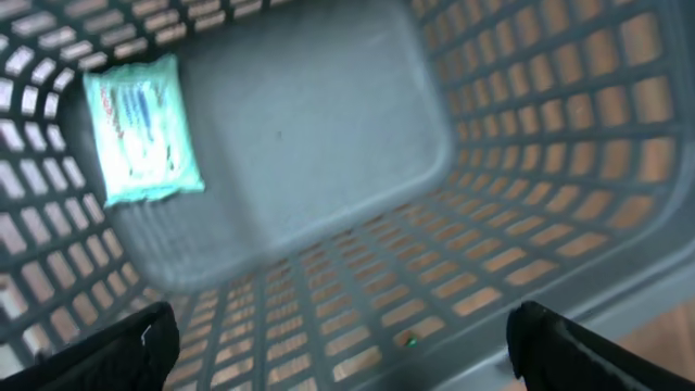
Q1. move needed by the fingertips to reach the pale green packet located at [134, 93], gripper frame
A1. 0.197 m to the left, then 0.015 m up, then 0.259 m forward

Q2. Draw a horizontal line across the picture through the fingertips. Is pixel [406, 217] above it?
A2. yes

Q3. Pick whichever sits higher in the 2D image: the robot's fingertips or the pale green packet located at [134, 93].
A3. the pale green packet located at [134, 93]

